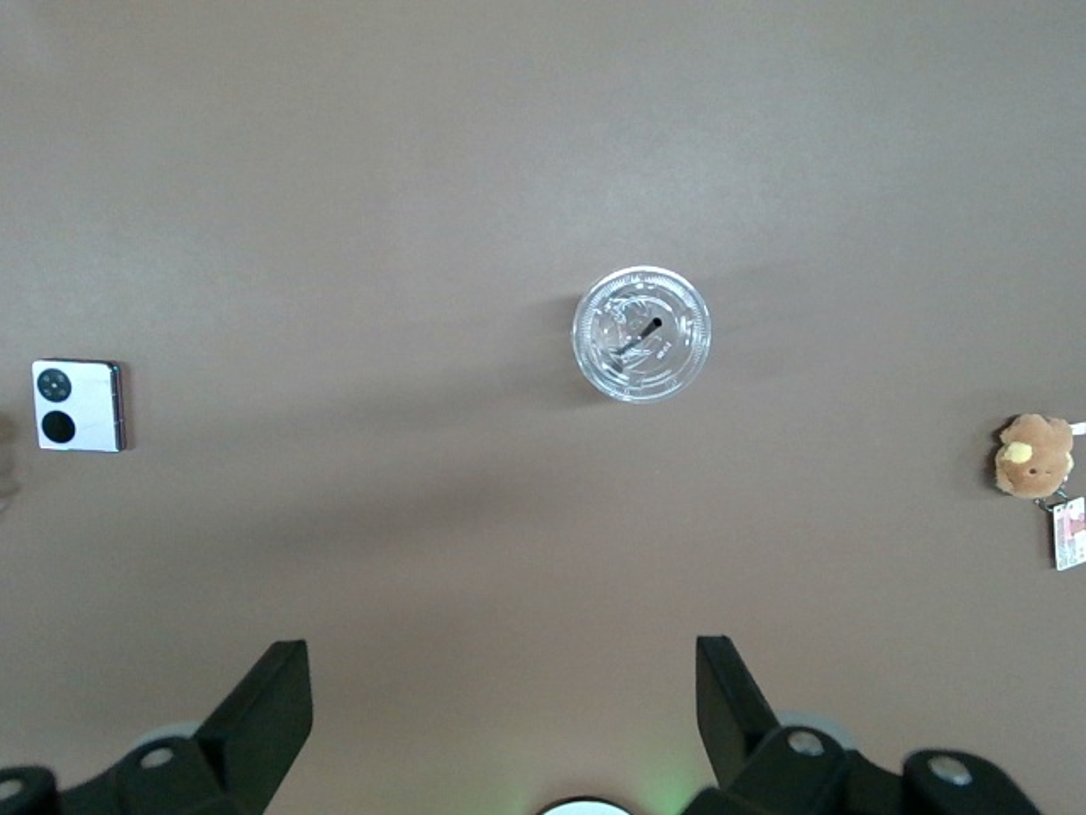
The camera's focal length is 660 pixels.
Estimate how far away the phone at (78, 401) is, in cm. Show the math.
Actual span ≈ 8.6 cm
Opposite edges: (78, 360), (78, 450)
Span in pixels = 450 − 360 = 90 px
Distance = focal length × actual span ÷ span in pixels = 660 × 8.6 ÷ 90 = 63.1 cm
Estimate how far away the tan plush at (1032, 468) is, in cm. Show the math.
Actual span ≈ 7.7 cm
Opposite edges: (1027, 498), (1043, 418)
Span in pixels = √((1043 − 1027)² + (498 − 418)²) = 82 px
Distance = focal length × actual span ÷ span in pixels = 660 × 7.7 ÷ 82 = 62.0 cm
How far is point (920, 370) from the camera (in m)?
0.611
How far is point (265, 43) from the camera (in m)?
0.560
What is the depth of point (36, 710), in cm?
69.2
